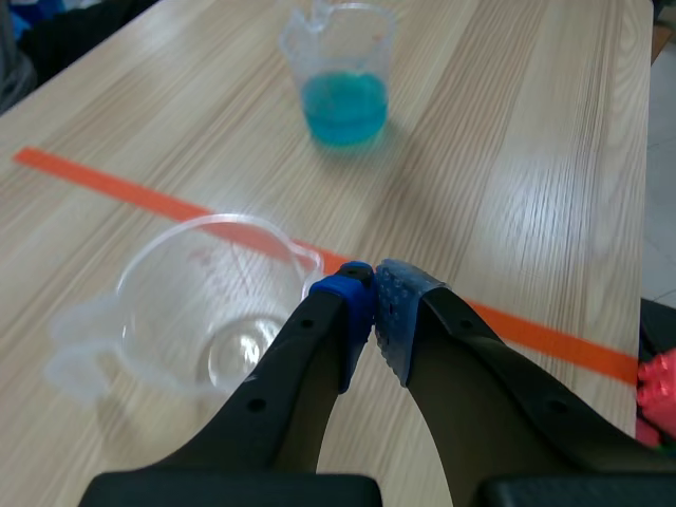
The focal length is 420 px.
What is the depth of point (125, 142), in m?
0.39
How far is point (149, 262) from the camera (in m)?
0.21
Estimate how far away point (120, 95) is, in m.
0.43
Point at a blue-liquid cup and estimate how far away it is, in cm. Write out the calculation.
Pixel: (336, 52)
Endpoints: (292, 69), (388, 77)
Apparent span = √((388 - 292)² + (77 - 69)²) = 96 px
True span ≈ 7.9 cm
Distance = focal length · true span / apparent span = 420 · 7.9 / 96 = 34.6 cm
